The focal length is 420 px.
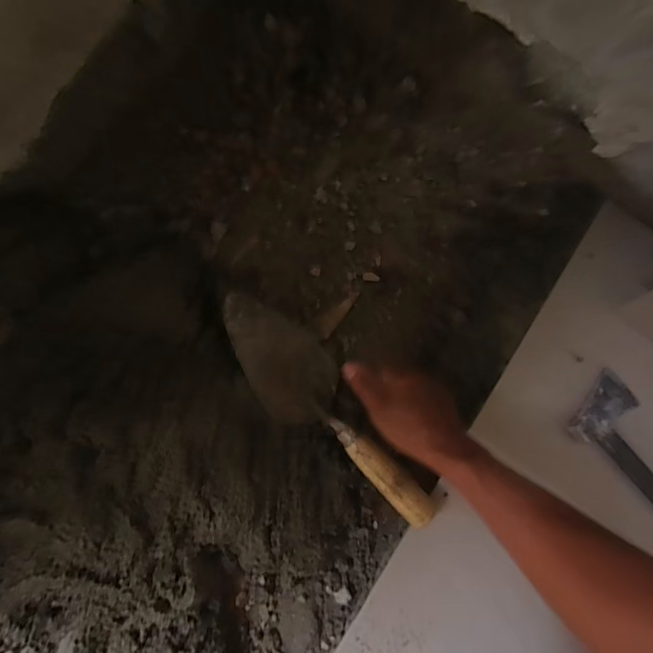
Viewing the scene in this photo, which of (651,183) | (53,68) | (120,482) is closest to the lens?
(53,68)

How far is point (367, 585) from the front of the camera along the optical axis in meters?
0.454

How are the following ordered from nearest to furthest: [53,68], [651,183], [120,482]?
[53,68]
[120,482]
[651,183]

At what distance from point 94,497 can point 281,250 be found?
1.107 feet

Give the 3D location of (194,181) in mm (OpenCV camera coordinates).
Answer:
(-163, -179, 514)

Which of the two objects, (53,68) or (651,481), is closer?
(53,68)

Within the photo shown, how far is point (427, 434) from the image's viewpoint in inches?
14.58

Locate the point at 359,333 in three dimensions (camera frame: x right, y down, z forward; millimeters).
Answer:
(40, 8, 507)

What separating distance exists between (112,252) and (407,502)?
420 mm

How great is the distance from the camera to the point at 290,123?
22.04 inches

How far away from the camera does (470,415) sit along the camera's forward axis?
0.480m

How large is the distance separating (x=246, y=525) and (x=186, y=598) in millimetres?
83

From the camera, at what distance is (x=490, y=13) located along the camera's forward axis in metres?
0.426

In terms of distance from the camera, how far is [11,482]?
42.5 centimetres

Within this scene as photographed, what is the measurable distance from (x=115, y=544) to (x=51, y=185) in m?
0.392

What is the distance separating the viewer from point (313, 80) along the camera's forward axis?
0.569 meters

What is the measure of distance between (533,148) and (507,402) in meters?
0.330

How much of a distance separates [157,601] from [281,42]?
66.6cm

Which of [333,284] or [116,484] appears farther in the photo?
[333,284]

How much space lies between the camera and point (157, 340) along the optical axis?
0.463 meters

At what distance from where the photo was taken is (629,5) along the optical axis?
0.350 meters

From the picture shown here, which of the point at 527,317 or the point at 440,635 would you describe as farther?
the point at 527,317

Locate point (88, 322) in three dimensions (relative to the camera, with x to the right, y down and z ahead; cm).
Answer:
(-26.3, -0.4, 46.1)
